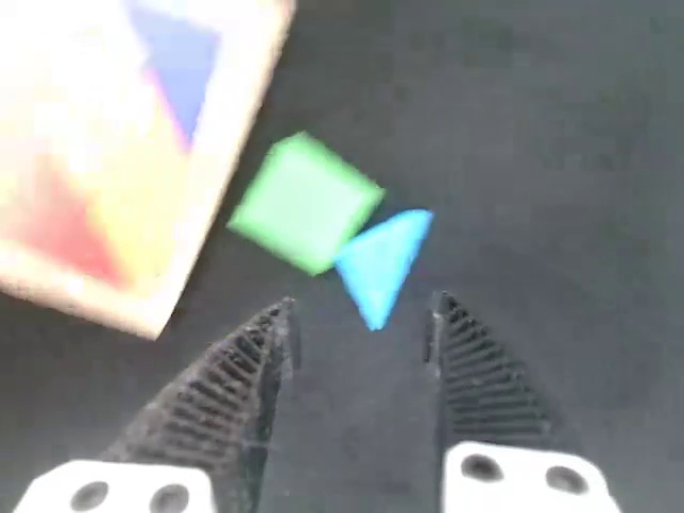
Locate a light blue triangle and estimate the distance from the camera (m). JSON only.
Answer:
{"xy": [385, 261], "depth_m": 0.177}

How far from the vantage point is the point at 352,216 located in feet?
0.565

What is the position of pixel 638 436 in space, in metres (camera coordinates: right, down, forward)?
(0.137, 0.085, 0.220)

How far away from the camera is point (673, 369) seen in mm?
213

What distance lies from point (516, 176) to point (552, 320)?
62 millimetres

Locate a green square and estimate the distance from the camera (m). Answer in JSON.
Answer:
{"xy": [306, 202], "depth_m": 0.168}

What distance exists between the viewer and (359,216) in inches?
7.07

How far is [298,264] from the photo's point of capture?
183 millimetres

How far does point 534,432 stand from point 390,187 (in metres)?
0.111

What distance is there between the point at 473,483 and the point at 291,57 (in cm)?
14.1

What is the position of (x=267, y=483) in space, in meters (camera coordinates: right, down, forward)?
(-0.028, 0.098, 0.204)

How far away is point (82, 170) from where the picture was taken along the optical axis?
16.1 cm

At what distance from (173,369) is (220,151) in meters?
0.086

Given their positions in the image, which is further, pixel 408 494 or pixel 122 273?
pixel 408 494

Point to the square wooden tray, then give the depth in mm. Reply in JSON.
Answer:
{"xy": [150, 310], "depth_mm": 175}

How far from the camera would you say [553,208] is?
189mm

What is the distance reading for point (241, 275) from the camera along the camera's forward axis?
0.181 metres

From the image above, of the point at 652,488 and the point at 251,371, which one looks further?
the point at 652,488

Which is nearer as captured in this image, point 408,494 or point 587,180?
point 587,180

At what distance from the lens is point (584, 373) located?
0.208m
